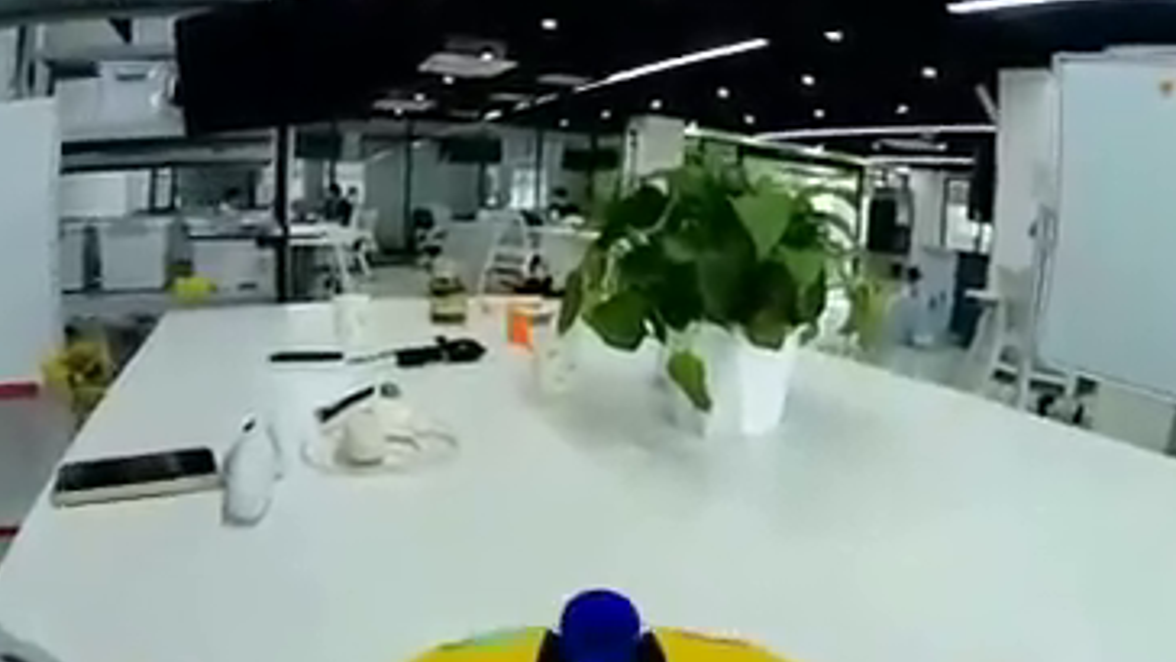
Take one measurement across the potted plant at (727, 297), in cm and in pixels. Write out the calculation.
True size ≈ 24.5 cm
Edges: (599, 235), (803, 334)
Apparent size = √((803 − 599)² + (334 − 235)²) = 227 px
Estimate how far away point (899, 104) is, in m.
4.637
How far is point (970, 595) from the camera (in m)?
0.403
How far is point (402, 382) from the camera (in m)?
0.930
